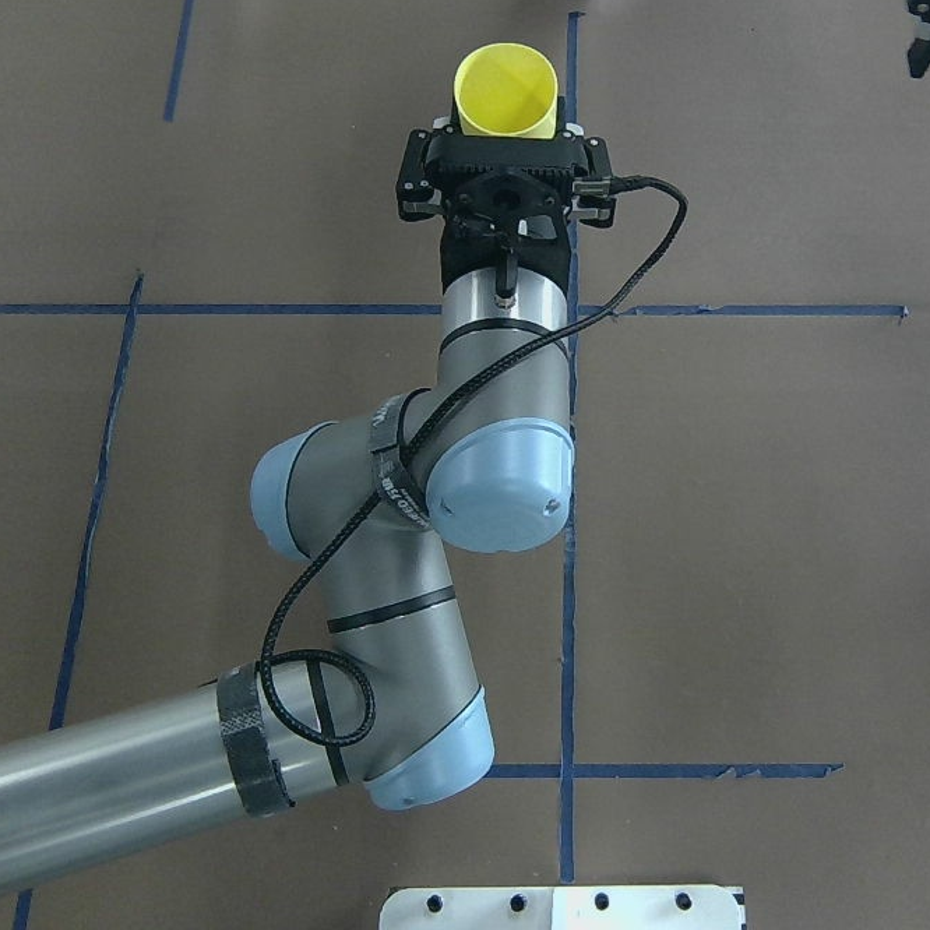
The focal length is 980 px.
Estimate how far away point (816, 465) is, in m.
0.85
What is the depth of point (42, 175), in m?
0.94
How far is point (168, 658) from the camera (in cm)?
78.4
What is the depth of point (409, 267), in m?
0.91
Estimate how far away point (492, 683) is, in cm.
78.2
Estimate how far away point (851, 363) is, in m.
0.88
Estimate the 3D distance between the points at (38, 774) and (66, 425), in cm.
44.3
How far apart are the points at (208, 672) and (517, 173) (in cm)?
49.9
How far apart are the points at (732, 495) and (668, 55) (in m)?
0.47
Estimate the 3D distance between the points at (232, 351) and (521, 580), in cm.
34.0
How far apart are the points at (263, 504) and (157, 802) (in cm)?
16.4
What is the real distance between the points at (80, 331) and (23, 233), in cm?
12.7
